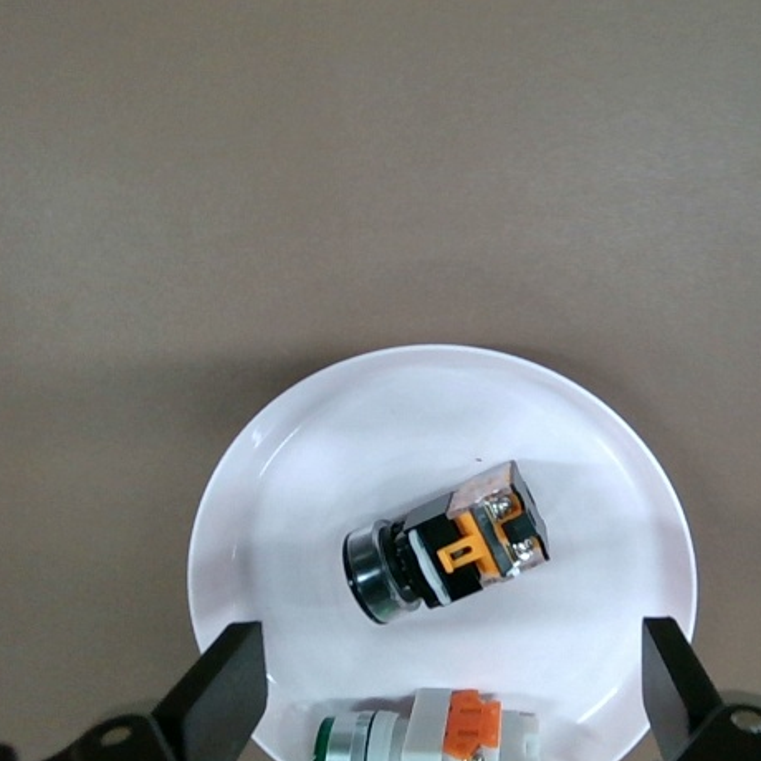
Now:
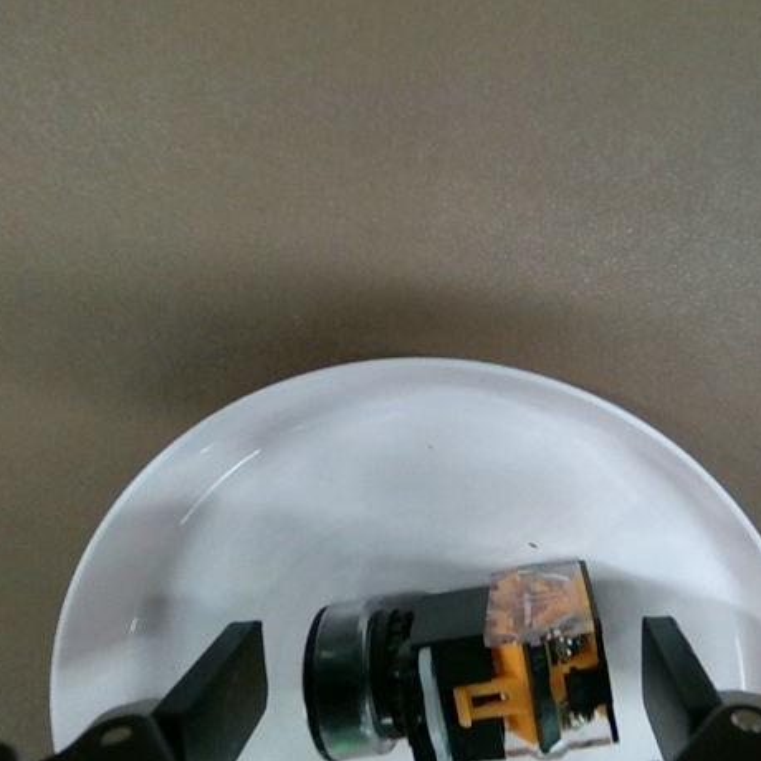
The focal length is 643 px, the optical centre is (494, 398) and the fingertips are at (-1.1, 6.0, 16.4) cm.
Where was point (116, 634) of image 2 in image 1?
[225, 577]
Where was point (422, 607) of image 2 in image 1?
[410, 514]
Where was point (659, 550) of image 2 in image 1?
[561, 441]
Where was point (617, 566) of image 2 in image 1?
[537, 459]
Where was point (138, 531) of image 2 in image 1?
[224, 505]
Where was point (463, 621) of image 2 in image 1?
[434, 510]
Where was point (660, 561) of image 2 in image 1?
[564, 448]
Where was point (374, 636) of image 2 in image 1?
[384, 539]
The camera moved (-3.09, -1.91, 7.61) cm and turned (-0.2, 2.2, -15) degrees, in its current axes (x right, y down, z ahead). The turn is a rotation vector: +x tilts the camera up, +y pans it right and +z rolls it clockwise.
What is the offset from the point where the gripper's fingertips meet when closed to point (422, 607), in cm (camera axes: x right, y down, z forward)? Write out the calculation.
Match in image 1: (410, 514)
Lens distortion: small
With the camera's turn undone = (410, 514) rotated by (0.2, -2.2, 15) degrees = (358, 483)
Shift in y = 483 - 607 = -124 px
Pixels from centre = 483 - 398 = 85 px
Depth = (focal length × move down - pixels from centre × move ahead) / shift = (643 × (-1.91) - 85 × 7.61) / (-124) = (-1228.13 - 646.85) / (-124) = -1874.98 / (-124) = 15.1 cm
Right of the camera = (x - centre x) × depth / focal length = (422 - 494) × 15.1 / 643 = -1.7 cm
Down from the camera = (y - centre y) × depth / focal length = (607 - 398) × 15.1 / 643 = 4.9 cm
From the fingertips = (right, down, depth) - fingertips = (-1.7, 4.9, 15.1) - (-1.1, 6.0, 16.4) = (-0.6, -1.1, -1.3) cm
Between the fingers? maybe
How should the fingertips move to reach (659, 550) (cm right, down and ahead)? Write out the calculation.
Match in image 1: (561, 441)
Lens distortion: small
With the camera's turn undone = (561, 441) rotated by (0.2, -2.2, 15) degrees = (523, 451)
Shift in x = 523 - 659 = -136 px
Pixels from centre = 523 - 494 = 29 px
Depth = (focal length × move right - pixels from centre × move ahead) / shift = (643 × (-3.09) - 29 × 7.61) / (-136) = (-1986.87 - 220.69) / (-136) = -2207.56 / (-136) = 16.2 cm
Right of the camera = (x - centre x) × depth / focal length = (659 - 494) × 16.2 / 643 = 4.2 cm
Down from the camera = (y - centre y) × depth / focal length = (550 - 398) × 16.2 / 643 = 3.8 cm
From the fingertips = (right, down, depth) - fingertips = (4.2, 3.8, 16.2) - (-1.1, 6.0, 16.4) = (5.3, -2.2, -0.2) cm
Between the fingers? no
